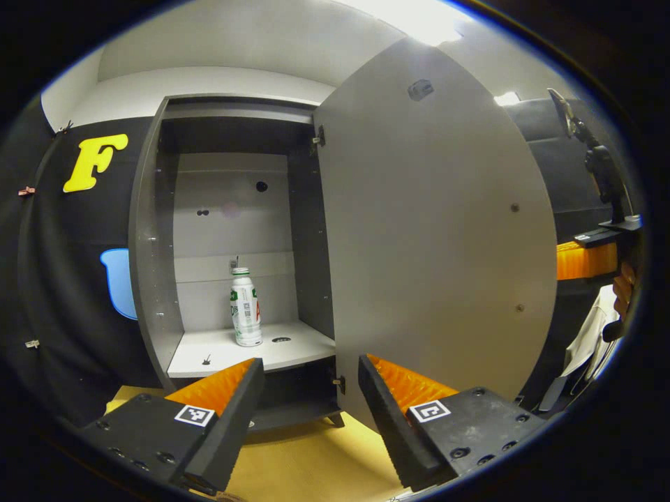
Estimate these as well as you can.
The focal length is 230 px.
**Give me the direct distance from the point at <255, 354> to the point at <255, 192>. I need it in m.**
0.517

**Say which is more distant from the camera: the point at <151, 118> or the point at <255, 354>.**
point at <151, 118>

**Estimate depth: the point at <199, 109>. I need it in m.**
0.323

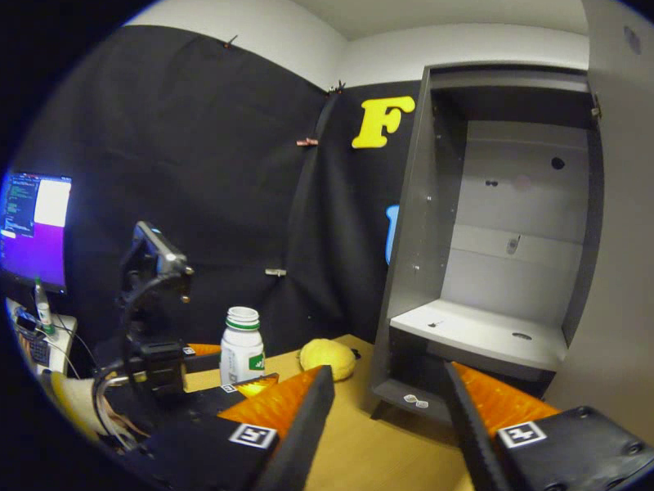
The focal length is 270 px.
**Give me the direct distance from the point at <231, 180> to the point at <515, 224>. I need it in m.**
0.965

**Say which is more distant from the camera: the point at <515, 224> or the point at <553, 350>.**
point at <515, 224>

**Estimate depth: the point at <434, 222>. I need it in m.**
0.516

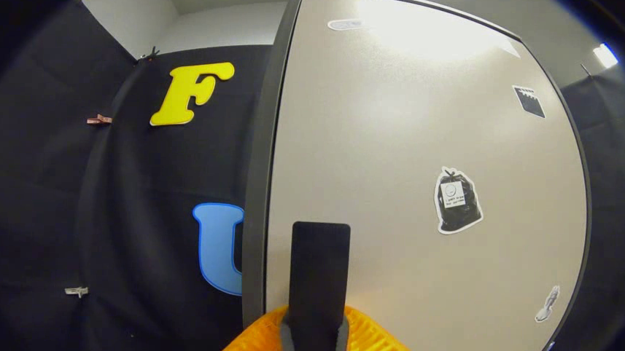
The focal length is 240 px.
**Give me the direct distance from the point at <171, 344> to the point at <494, 81>. I need it in m.**
0.949

**Say which is more distant from the camera: the point at <171, 344> or the point at <494, 81>.**
point at <171, 344>

**Estimate depth: the point at <281, 132>. I need it in m.**
0.165

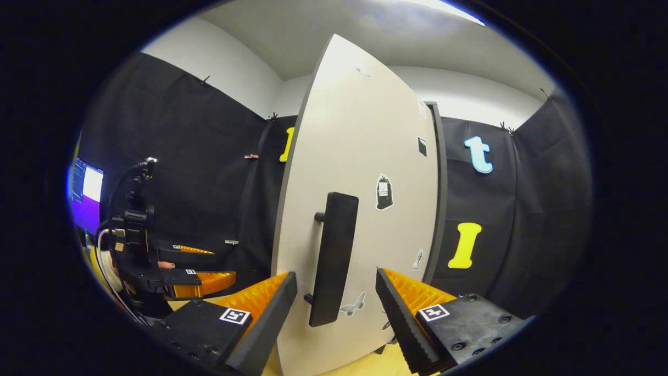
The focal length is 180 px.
**Give me the direct distance from the point at <242, 126> to the point at <263, 190>. I need it in m.**
0.565

**Say which is more distant from the camera: the point at <411, 147> or the point at <242, 126>.**
point at <242, 126>

**Estimate depth: the point at <242, 100>. I need it in m.**
1.190

